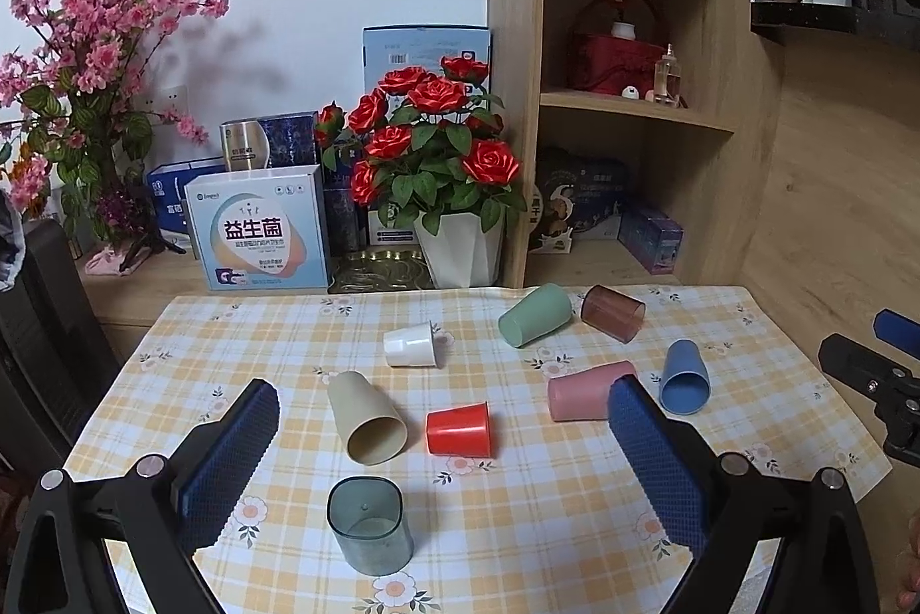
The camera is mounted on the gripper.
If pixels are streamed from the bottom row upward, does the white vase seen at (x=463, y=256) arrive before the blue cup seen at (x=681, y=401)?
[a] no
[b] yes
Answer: a
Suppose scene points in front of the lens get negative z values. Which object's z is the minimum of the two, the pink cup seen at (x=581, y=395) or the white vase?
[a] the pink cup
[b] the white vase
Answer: b
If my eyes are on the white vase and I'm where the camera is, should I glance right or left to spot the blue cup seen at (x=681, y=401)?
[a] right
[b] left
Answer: a
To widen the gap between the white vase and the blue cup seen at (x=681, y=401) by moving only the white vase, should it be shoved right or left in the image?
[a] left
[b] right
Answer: a
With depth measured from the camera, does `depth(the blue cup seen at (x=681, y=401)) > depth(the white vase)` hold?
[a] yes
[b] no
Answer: b
